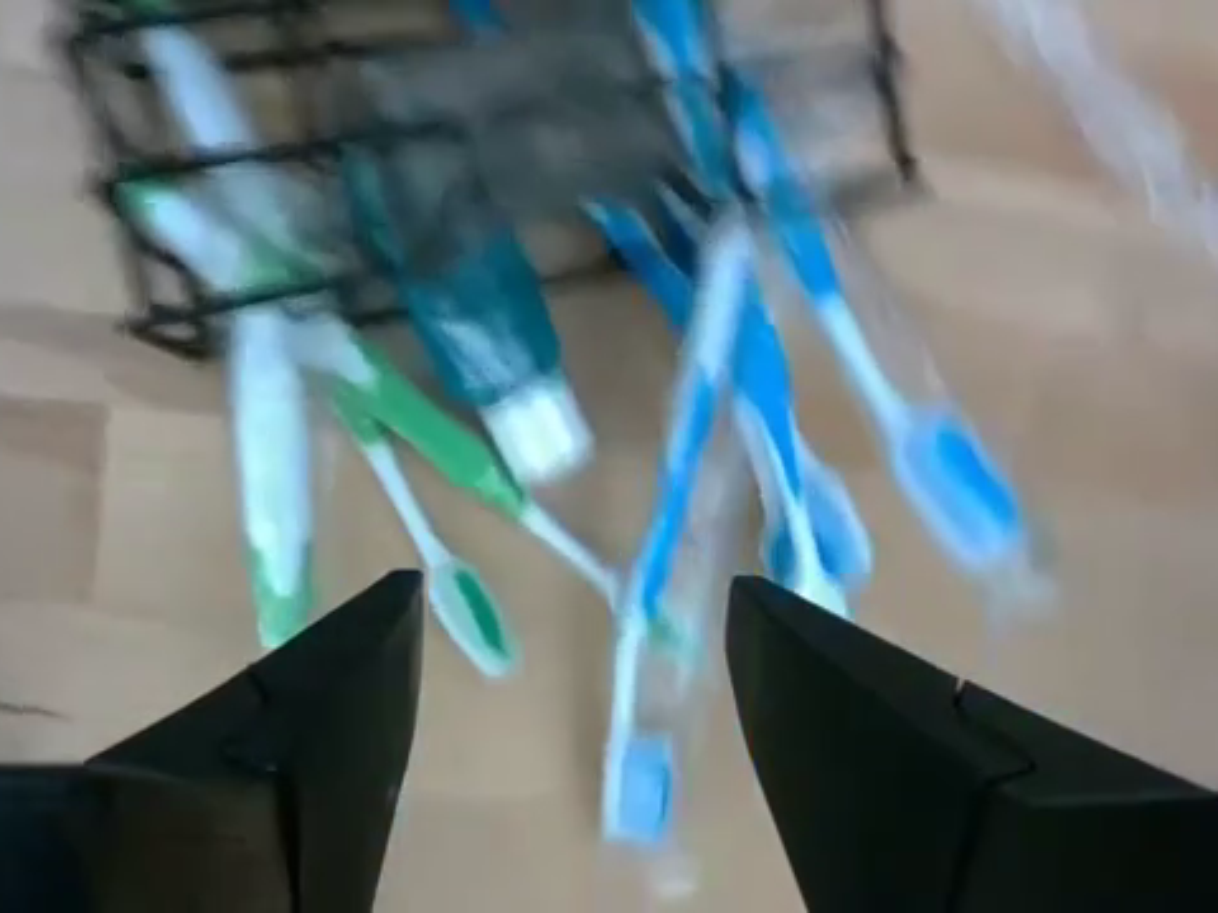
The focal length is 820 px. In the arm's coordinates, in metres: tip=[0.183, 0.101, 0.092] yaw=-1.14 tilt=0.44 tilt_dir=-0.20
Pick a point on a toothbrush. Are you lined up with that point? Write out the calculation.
Toothbrush: pixel (458, 594)
Spot straight below the gripper: (433, 541)
Error right in the picture ≈ 0.004 m
Error up in the picture ≈ -0.012 m
Picture right, in the arm's axes = (cos(yaw), sin(yaw)) = (cos(-1.14), sin(-1.14)) = (0.418, -0.909)
Picture up, in the arm's axes = (-sin(yaw), cos(yaw)) = (0.909, 0.418)
Move = error right × picture right + error up × picture up = 0.004 × (0.418, -0.909) + (-0.012) × (0.909, 0.418) = (-0.009, -0.009) m
Goal = tip + move = (0.183, 0.101) + (-0.009, -0.009) = (0.174, 0.092) m
Length of the move = √((-0.009)² + (-0.009)²) = 0.013 m
Lined up (within 0.02 m)? 0.013 < 0.02, so yes
